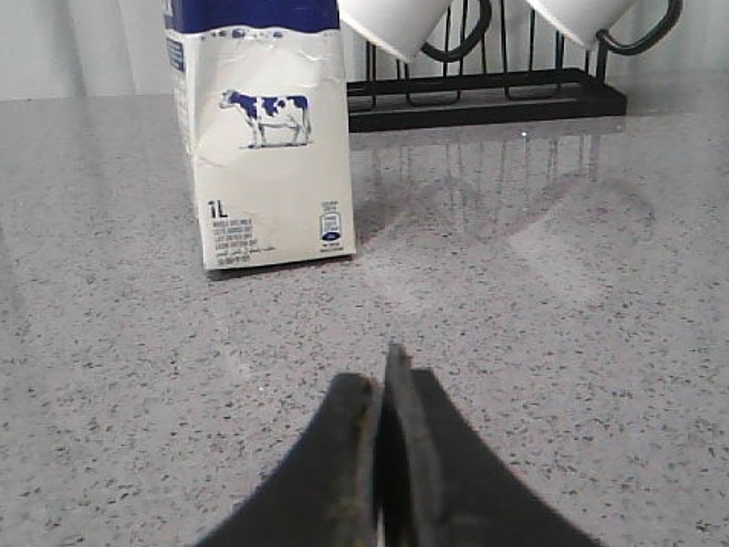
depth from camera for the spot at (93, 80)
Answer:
76.8 cm
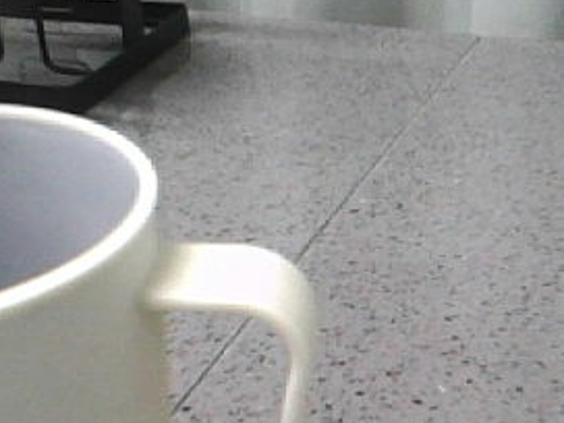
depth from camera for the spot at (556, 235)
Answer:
35.1 cm
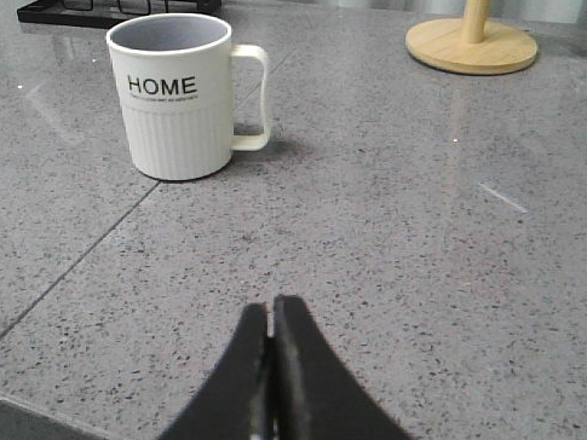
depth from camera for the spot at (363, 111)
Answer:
51.1 cm
